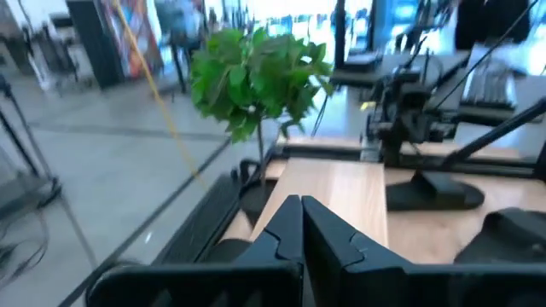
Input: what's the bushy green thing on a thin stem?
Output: it's a small leafy plant that looks like a little tree.
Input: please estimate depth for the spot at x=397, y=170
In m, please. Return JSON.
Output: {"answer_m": 0.80}
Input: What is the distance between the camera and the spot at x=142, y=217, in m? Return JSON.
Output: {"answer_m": 2.07}
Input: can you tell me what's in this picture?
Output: a blurry view from a black gripper facing a wooden work surface with a leafy green plant and black equipment, in a bright room with a grey floor.
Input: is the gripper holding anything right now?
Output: nothing that i can see
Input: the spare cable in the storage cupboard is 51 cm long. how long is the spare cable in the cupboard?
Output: the spare cable is 51 cm long.
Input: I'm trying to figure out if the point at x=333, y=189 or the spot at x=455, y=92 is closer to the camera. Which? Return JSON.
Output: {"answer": "point at x=333, y=189"}
